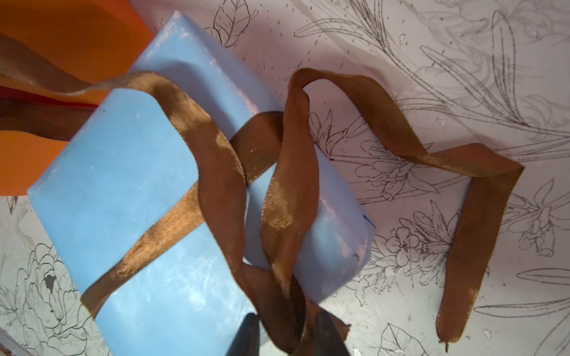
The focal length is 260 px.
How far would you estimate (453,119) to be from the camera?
0.159 metres

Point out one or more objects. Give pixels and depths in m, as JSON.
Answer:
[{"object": "blue box", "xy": [143, 191], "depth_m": 0.123}, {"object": "brown ribbon", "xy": [282, 191], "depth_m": 0.098}]

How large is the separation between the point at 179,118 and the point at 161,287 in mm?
71

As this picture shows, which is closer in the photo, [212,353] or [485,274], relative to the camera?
[212,353]

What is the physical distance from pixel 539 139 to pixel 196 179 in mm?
185

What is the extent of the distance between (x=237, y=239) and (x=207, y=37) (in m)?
0.089

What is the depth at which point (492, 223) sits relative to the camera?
0.153 meters

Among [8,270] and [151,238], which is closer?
[151,238]

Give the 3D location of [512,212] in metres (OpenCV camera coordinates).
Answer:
(0.130, 0.019, 0.151)

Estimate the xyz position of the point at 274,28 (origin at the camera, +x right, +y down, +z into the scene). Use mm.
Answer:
(-7, -100, 191)

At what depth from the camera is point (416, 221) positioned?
0.165m

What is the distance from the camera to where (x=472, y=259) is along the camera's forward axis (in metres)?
0.155

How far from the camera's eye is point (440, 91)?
0.161 metres

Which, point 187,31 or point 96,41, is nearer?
point 187,31

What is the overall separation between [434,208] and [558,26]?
11.3cm

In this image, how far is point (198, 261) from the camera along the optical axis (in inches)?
4.54

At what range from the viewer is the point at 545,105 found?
147mm

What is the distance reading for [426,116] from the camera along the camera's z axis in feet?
0.536
